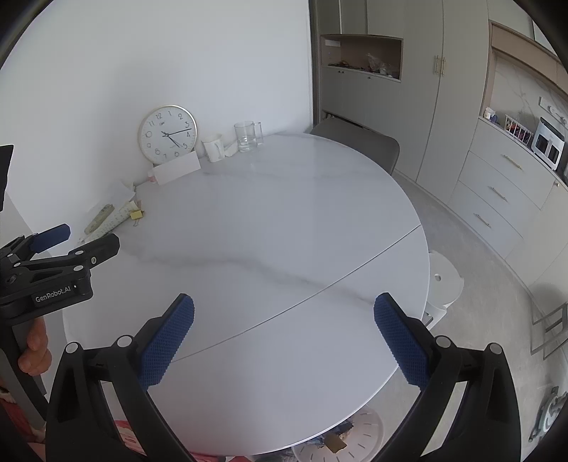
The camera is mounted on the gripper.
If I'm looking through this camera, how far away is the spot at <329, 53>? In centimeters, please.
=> 205.6 centimeters
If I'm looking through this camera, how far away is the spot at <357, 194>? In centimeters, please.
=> 65.2 centimeters
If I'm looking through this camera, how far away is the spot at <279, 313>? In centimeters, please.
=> 41.9 centimeters
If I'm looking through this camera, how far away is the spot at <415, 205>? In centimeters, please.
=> 171.5 centimeters
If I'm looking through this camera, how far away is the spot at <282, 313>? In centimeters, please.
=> 41.7 centimeters
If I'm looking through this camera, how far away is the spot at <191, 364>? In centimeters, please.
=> 34.8 centimeters
